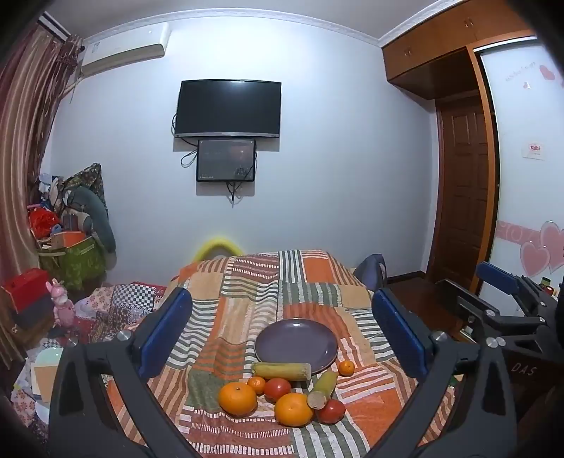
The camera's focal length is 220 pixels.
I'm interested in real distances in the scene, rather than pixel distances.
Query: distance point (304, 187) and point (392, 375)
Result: ~1.41 m.
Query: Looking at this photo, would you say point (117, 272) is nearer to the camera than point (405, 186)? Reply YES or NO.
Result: YES.
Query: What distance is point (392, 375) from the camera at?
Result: ~0.32 m.
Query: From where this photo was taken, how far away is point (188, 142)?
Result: ~1.33 m.
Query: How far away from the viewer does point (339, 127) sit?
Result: ~1.56 m.
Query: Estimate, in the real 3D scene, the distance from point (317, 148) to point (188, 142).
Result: ~0.95 m.
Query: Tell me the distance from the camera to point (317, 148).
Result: ~1.56 m.
